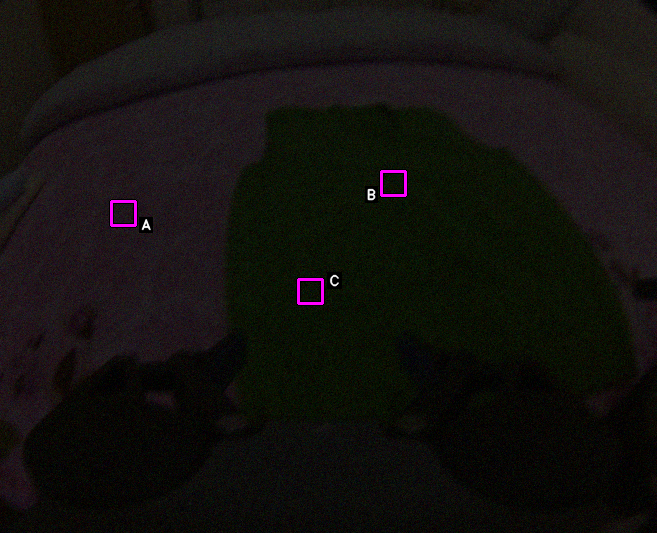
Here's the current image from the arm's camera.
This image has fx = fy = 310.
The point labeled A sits 35 cm from the camera.
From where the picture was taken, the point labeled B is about 33 cm away.
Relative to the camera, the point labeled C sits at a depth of 24 cm.
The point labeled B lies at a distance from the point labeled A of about 35 cm.
